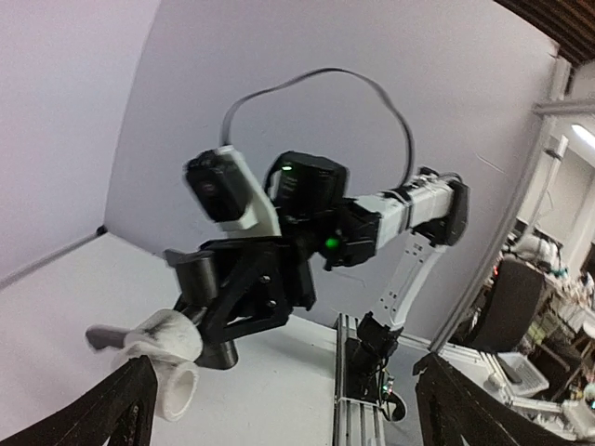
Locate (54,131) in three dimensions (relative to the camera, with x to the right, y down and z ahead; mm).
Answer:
(-509, -186, 536)

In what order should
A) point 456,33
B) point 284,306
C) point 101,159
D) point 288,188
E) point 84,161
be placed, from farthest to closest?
point 101,159
point 84,161
point 456,33
point 288,188
point 284,306

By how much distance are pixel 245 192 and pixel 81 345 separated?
1.529 ft

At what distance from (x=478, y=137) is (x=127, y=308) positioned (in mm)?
882

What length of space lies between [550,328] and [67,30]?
360.4 centimetres

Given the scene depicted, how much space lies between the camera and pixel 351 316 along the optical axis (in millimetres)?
818

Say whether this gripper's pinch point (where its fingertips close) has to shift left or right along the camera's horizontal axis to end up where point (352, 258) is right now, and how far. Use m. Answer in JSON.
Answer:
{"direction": "right", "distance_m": 0.071}

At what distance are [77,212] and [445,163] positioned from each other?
94.2 centimetres

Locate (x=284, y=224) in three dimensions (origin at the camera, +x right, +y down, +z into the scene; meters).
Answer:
(-0.005, 0.007, 0.312)

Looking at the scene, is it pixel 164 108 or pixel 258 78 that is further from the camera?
pixel 164 108

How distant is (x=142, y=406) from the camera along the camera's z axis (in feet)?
0.268

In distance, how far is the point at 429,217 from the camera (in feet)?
1.523

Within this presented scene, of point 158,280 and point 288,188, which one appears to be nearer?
point 288,188

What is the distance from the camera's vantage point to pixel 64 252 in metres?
0.671

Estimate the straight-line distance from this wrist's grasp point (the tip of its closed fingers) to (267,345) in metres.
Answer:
0.604

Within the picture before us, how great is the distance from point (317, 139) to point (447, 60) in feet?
1.218

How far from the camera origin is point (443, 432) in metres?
0.075

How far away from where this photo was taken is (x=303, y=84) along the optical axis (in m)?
0.683

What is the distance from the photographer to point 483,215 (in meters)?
0.695

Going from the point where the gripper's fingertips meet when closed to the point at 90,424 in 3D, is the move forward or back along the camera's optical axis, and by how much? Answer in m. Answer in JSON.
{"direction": "back", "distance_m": 0.040}

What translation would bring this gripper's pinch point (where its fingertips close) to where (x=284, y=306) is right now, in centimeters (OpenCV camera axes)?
(-0.5, 1.7, 14.5)

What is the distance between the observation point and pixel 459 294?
2.487ft

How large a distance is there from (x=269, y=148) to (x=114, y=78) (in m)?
0.438

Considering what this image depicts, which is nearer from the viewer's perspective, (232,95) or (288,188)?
(288,188)

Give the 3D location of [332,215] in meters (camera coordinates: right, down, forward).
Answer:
(0.045, -0.002, 0.330)

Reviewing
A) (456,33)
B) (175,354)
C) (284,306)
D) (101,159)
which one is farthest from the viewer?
(101,159)

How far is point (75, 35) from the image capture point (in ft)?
1.550
